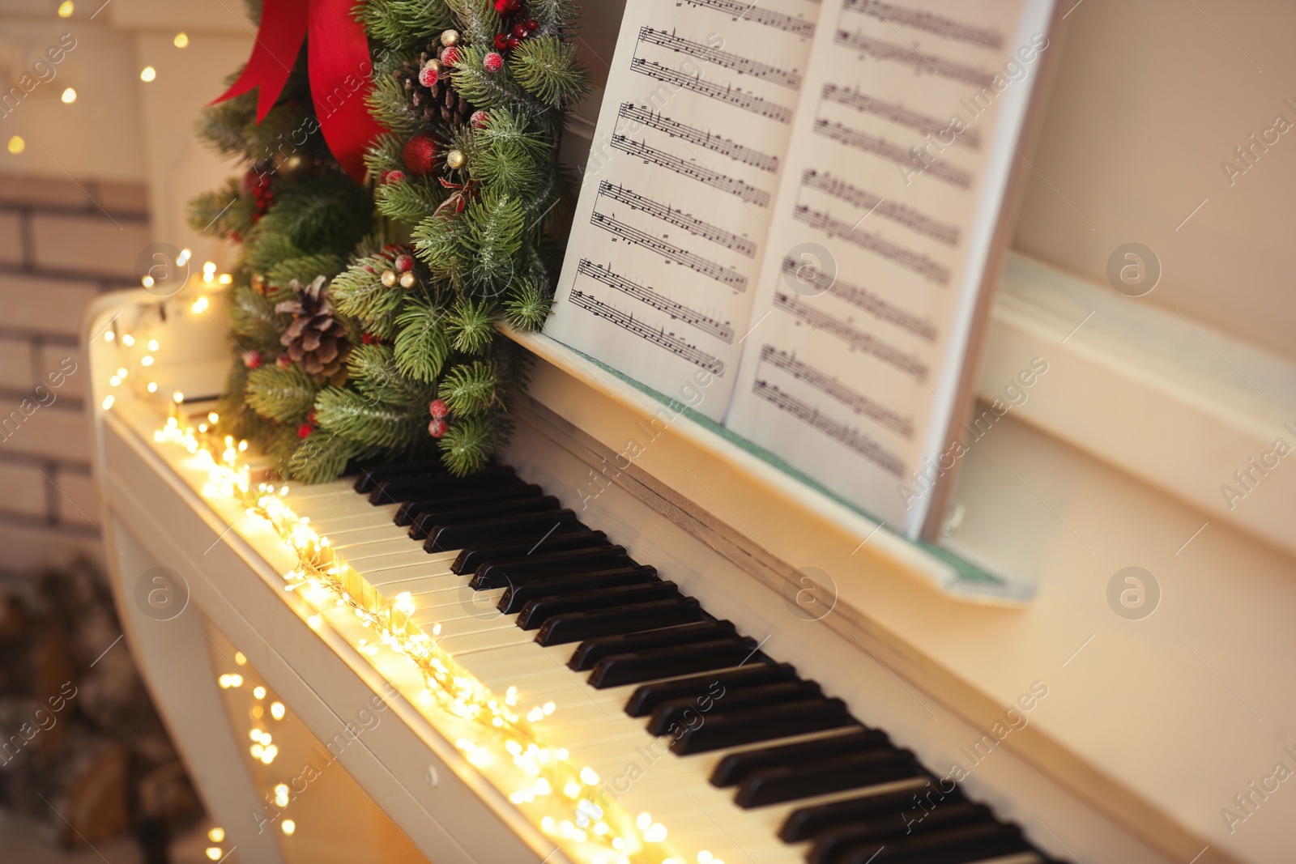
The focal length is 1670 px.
Q: Range to the fir branch at (421, 341)? Use centimeters.
A: 90.3 cm
Q: From the pine cone at (315, 332), how far is the spot at (718, 592)? Use centimeters.
A: 29.0 cm
Q: Work out which of the black piano key at (762, 725) and the pine cone at (315, 332) is closer to the camera.
A: The black piano key
Q: How far is the spot at (876, 734) from where the picture was taken? Use centimeters.
A: 77.3 cm
Q: Depth of the spot at (780, 721) from the viewer? Use centimeters.
A: 77.2 cm
Q: I'd like the distance from the camera to the spot at (718, 592). Use centimeters.
A: 85.7 cm
Q: depth of the spot at (795, 184)
Use centimeters.
A: 77.0 cm
Q: From the black piano key at (762, 725), how far is the spot at (795, 184)? Use centimeters.
A: 25.1 cm
